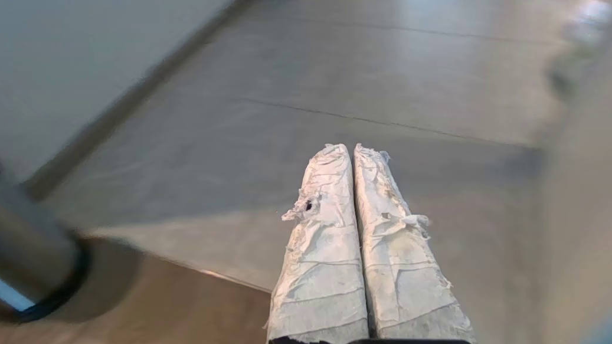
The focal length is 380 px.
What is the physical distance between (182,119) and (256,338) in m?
0.77

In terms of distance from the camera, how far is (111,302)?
826 millimetres

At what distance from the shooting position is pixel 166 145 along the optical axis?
3.835 feet

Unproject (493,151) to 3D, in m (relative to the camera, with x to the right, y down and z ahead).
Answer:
(0.514, -0.057, 1.034)

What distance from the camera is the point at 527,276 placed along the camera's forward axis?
0.78 meters

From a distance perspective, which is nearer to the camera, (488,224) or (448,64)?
(488,224)

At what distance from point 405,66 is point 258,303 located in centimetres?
97.7

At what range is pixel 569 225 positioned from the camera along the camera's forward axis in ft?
2.30

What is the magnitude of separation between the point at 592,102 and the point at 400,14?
1081mm

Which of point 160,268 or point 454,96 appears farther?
point 454,96

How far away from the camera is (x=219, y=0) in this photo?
1644mm

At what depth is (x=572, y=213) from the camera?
0.70 meters

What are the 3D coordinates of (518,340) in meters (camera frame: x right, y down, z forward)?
(0.399, 0.317, 0.694)

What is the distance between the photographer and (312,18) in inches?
66.33

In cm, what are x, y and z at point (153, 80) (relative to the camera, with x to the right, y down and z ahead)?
(-54.1, -32.4, 136.9)

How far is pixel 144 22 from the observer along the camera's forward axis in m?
1.28

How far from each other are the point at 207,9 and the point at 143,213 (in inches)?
38.28

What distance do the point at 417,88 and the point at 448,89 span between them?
3.95 inches

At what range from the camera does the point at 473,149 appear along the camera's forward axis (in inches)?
41.11

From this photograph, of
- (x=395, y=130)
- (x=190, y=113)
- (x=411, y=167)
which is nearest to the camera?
(x=411, y=167)

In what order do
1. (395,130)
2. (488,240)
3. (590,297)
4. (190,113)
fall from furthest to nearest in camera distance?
(190,113) > (395,130) > (488,240) > (590,297)

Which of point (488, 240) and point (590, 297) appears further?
point (488, 240)

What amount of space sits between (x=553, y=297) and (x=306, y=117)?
0.80 m
